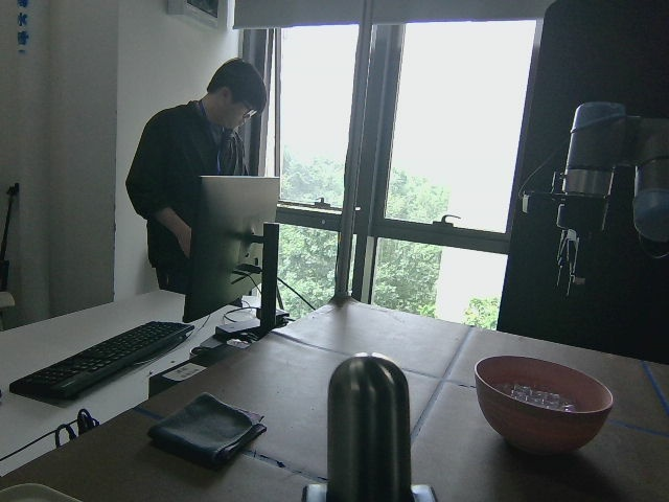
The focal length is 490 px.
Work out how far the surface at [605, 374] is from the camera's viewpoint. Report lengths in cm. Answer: roughly 104.9cm
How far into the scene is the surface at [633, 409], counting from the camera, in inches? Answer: roughly 35.1in
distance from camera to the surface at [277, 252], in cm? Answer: roughly 127.9cm
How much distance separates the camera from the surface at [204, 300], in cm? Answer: roughly 111.6cm
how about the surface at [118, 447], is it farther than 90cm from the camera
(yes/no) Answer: no
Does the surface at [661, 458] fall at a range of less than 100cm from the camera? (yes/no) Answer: yes
